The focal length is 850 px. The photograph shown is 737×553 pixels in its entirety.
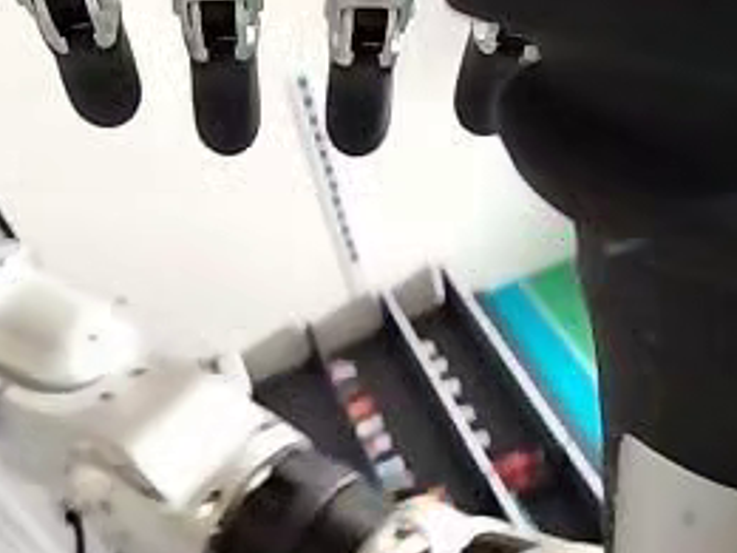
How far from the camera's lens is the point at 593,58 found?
6.7 centimetres

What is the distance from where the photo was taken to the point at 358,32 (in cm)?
16.9

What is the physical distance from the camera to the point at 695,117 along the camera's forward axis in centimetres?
6.7

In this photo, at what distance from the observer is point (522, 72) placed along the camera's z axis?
0.274 feet

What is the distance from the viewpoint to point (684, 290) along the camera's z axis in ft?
0.27

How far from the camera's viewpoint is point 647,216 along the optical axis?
0.07m

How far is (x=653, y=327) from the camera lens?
0.09m
